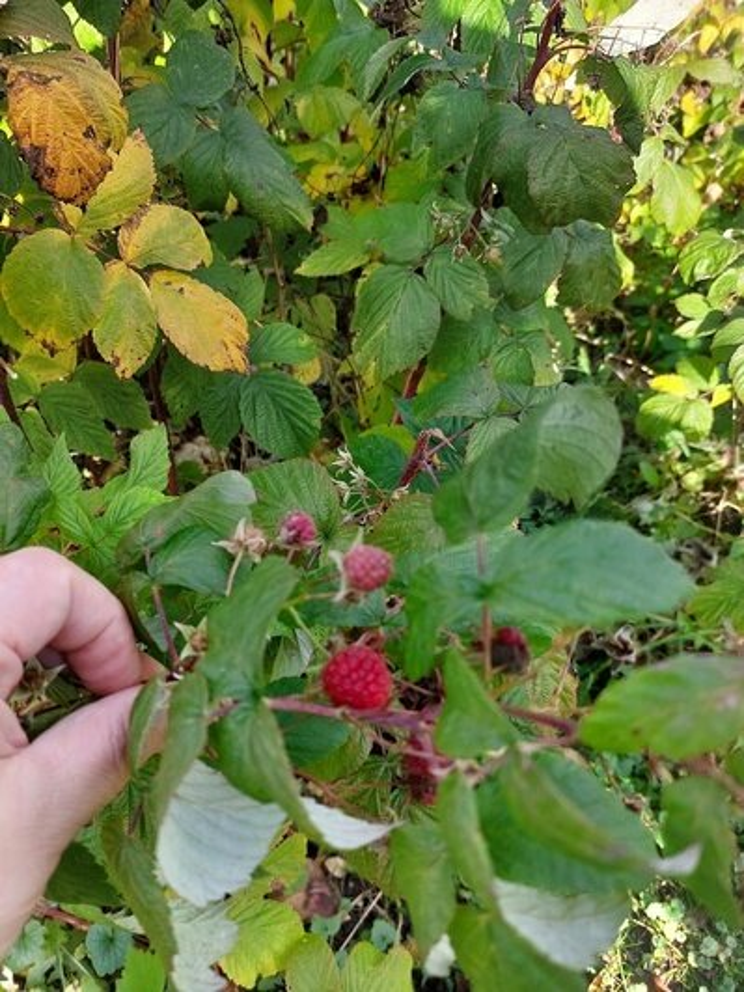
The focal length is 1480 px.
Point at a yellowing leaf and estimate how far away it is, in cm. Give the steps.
Position in the image: (125, 319)
Edge pixels: (122, 261), (127, 377)
Apparent size = √((127 − 122)² + (377 − 261)²) = 116 px
Physical size ≈ 5.2 cm
Distance = focal length × physical size ÷ apparent size = 1480 × 5.2 ÷ 116 = 66.3 cm
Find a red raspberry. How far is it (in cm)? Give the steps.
Position in the image: (358, 679)
Edge pixels: (327, 664), (390, 694)
Apparent size = √((390 − 327)² + (694 − 664)²) = 70 px
Physical size ≈ 1.9 cm
Distance = focal length × physical size ÷ apparent size = 1480 × 1.9 ÷ 70 = 40.2 cm
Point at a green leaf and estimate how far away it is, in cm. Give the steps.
Position in the image: (584, 577)
Edge pixels: (489, 573), (688, 578)
Apparent size = √((688 − 489)² + (578 − 573)²) = 199 px
Physical size ≈ 4.9 cm
Distance = focal length × physical size ÷ apparent size = 1480 × 4.9 ÷ 199 = 36.4 cm
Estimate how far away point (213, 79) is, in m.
0.711
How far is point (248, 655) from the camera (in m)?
0.394
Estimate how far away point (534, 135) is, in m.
0.658
